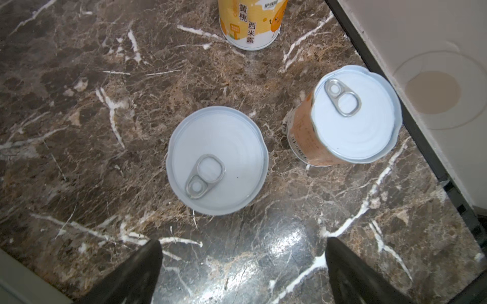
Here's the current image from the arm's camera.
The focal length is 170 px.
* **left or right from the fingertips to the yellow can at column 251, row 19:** Right
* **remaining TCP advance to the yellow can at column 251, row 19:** 14 cm
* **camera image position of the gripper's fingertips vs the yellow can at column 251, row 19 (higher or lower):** Lower
